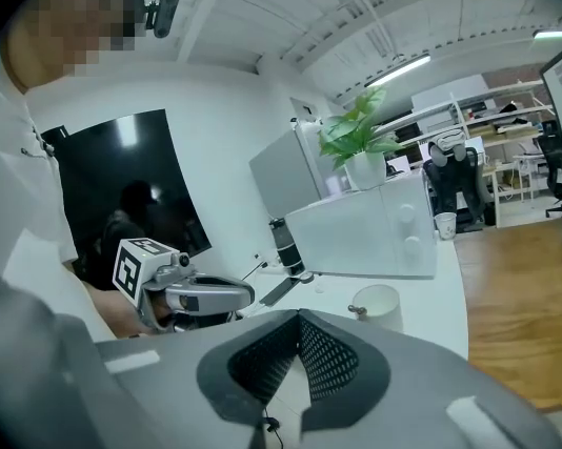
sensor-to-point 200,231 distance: 65 cm
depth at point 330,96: 278 cm
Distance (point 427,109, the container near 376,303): 379 cm
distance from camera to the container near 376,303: 21 cm
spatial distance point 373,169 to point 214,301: 38 cm
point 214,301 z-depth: 17 cm
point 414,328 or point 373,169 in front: point 414,328
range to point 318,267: 57 cm
